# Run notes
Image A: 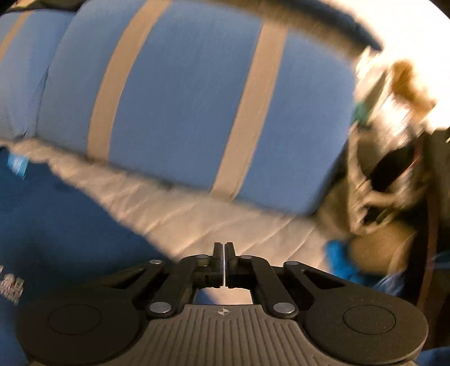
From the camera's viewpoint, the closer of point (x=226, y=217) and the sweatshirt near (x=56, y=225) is the sweatshirt near (x=56, y=225).
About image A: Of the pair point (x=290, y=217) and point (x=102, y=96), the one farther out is point (x=290, y=217).
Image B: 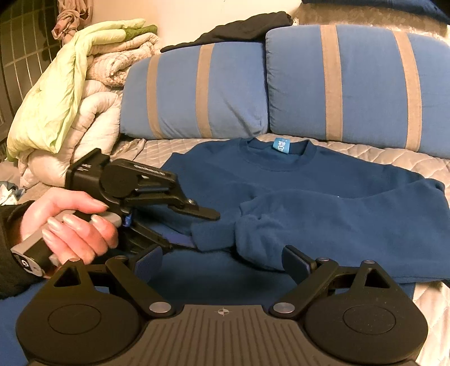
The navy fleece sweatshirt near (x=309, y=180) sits 0.36 metres from the camera.
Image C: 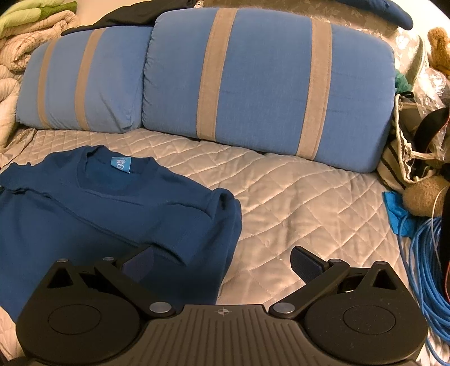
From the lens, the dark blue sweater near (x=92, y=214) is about 0.27 metres away.
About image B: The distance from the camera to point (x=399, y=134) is 0.36 metres.
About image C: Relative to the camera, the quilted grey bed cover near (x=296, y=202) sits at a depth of 0.32 metres.
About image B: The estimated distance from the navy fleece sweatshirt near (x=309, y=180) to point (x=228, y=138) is 0.33 metres.
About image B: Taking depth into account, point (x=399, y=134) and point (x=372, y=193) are 0.25 metres apart.
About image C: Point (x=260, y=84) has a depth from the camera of 0.37 metres.
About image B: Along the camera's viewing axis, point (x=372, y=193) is 0.28 metres out.
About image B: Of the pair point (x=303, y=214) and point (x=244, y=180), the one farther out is point (x=244, y=180).
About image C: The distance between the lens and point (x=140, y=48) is 0.41 metres.
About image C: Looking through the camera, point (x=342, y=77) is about 0.32 metres away.
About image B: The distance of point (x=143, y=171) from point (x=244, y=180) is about 0.21 metres.
